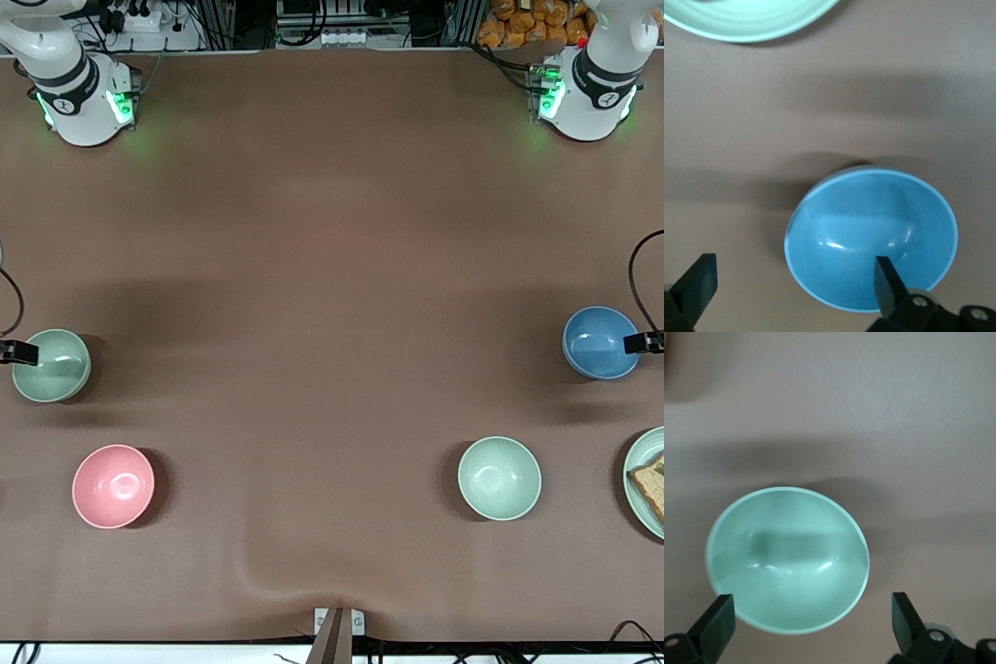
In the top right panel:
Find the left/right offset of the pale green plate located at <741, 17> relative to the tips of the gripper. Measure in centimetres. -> left: 4.3
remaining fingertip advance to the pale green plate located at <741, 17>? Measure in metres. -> 0.049
